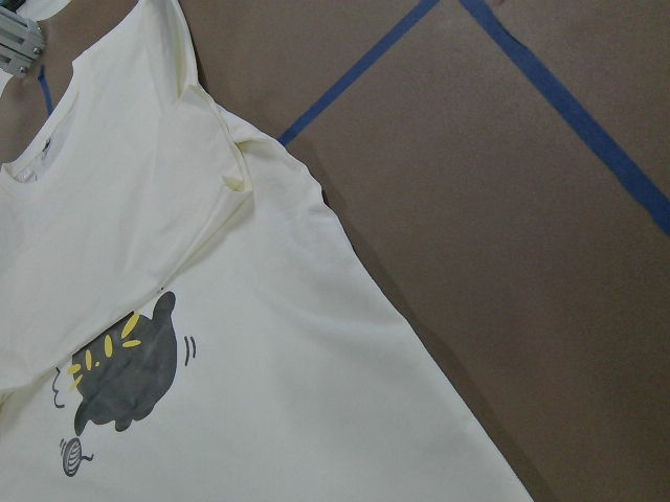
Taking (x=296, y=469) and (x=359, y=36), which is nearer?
(x=296, y=469)

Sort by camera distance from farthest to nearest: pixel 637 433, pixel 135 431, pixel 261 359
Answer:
pixel 135 431
pixel 261 359
pixel 637 433

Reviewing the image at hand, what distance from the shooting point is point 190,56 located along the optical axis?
0.41 m

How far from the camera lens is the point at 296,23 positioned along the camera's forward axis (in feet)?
1.20

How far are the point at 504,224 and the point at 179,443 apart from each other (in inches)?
10.59

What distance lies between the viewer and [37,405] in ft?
1.52

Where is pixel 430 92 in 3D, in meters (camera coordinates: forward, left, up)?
(0.289, -0.056, 0.094)

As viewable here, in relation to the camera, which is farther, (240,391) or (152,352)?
(152,352)

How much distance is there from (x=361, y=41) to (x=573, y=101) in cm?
14.7

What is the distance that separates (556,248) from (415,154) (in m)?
0.10

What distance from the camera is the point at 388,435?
0.26 metres

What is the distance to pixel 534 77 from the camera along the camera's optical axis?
25.6 centimetres

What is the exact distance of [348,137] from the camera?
318 mm

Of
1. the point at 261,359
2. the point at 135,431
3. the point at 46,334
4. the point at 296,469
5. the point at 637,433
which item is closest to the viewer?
the point at 637,433

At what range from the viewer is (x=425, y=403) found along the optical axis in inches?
9.91

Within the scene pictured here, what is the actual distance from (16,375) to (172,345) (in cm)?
23.1

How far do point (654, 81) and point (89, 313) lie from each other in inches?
17.68

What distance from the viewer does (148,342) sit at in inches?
15.32

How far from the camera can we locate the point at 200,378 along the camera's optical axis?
13.67 inches

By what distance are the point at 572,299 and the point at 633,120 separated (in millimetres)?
89

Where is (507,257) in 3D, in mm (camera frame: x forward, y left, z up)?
(248, -87, -4)

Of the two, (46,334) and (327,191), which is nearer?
(327,191)

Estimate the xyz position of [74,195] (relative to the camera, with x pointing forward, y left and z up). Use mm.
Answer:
(494, 267, 56)
